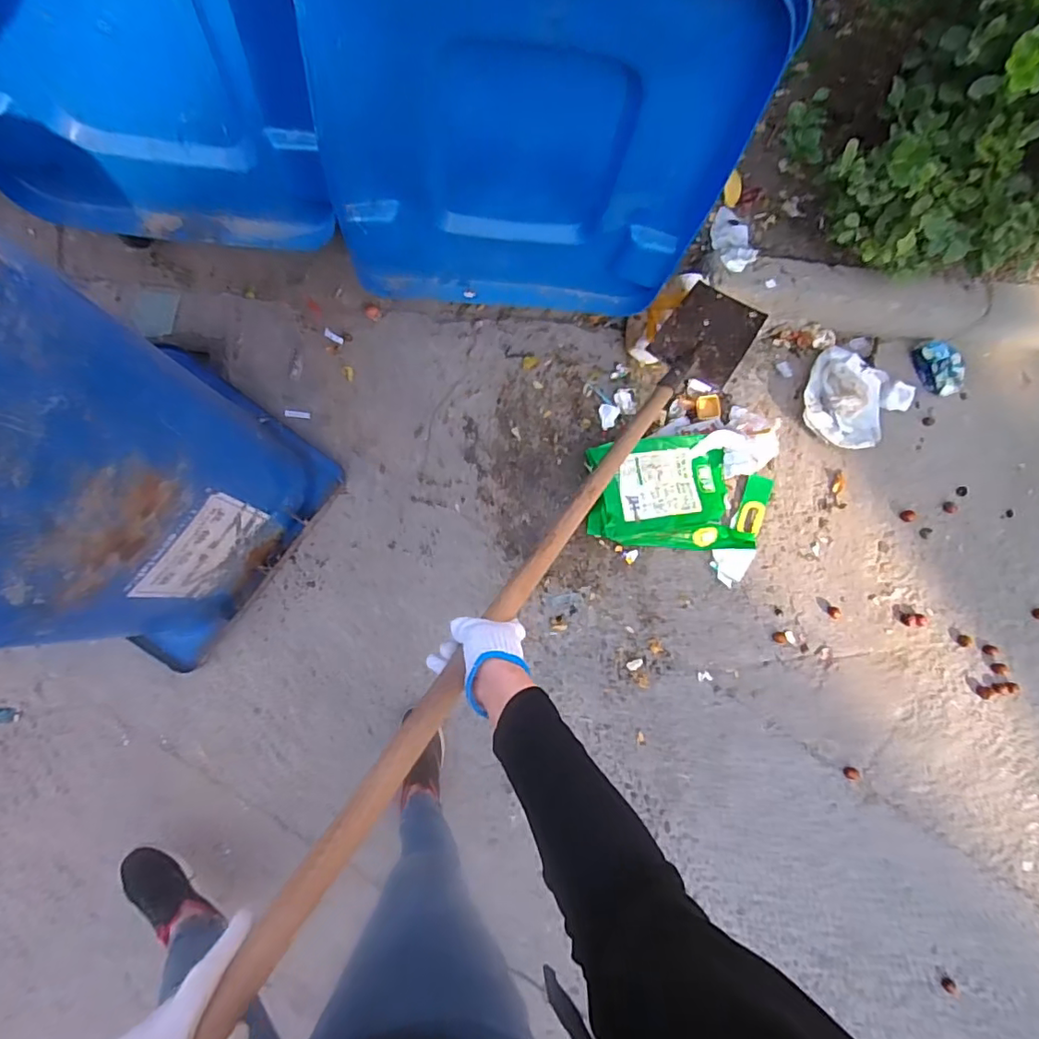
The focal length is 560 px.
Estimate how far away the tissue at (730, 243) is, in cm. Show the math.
Opposite edges: (718, 207), (741, 272)
Physical size ≈ 17.6 cm
Size in the image = √((741 − 718)² + (272 − 207)²) = 69 px
Depth = focal length × physical size / size in the image = 560 × 17.6 / 69 = 142.8 cm
